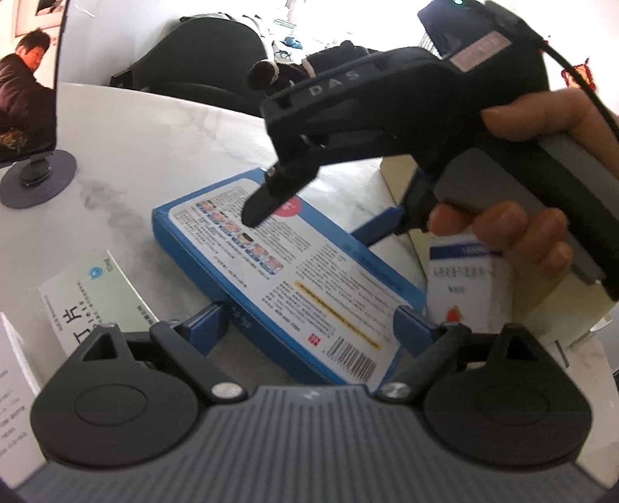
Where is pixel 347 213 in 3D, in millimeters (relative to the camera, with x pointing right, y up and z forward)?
(35, 28, 290)

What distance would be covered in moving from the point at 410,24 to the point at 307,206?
185.32 inches

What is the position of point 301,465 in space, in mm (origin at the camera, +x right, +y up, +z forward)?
(-2, -39, 39)

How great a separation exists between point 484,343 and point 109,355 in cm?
13.0

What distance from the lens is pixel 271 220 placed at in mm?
201

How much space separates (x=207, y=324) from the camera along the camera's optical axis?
11.5 cm

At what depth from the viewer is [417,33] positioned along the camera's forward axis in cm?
336.6

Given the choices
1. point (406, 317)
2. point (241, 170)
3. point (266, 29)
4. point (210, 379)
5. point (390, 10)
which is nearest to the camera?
point (210, 379)

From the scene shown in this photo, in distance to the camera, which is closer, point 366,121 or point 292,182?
point 366,121

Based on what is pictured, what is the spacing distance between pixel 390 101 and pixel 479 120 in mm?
44

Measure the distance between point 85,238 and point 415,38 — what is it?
4.844 meters

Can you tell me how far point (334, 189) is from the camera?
0.314m

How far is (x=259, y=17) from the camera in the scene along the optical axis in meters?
2.121

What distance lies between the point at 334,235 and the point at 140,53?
978 mm

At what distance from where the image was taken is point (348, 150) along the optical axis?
145 mm

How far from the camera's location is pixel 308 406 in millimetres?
56

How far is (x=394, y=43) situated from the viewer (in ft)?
11.542

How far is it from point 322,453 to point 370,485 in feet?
0.038

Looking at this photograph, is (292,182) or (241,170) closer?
(292,182)

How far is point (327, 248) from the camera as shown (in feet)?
0.656

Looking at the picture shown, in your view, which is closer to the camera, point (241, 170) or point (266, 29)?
point (241, 170)

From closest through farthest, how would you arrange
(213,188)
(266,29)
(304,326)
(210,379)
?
(210,379) < (304,326) < (213,188) < (266,29)

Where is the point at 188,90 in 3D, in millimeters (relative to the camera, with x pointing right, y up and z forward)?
(-447, 544, 874)
